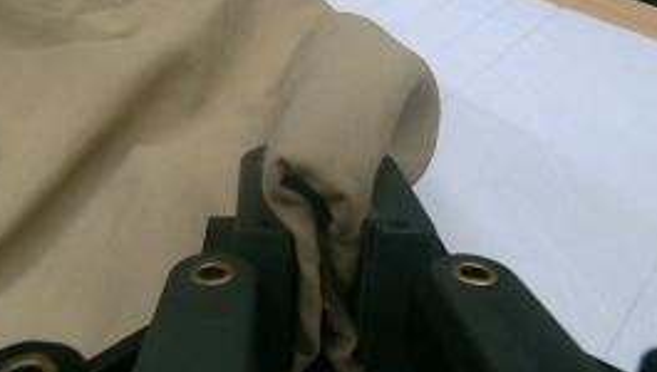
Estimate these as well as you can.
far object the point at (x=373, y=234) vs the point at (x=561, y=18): the point at (x=561, y=18)
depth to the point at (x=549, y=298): 21.8 centimeters
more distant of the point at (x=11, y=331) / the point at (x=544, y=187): the point at (x=544, y=187)
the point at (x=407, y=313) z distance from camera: 8.1 centimeters
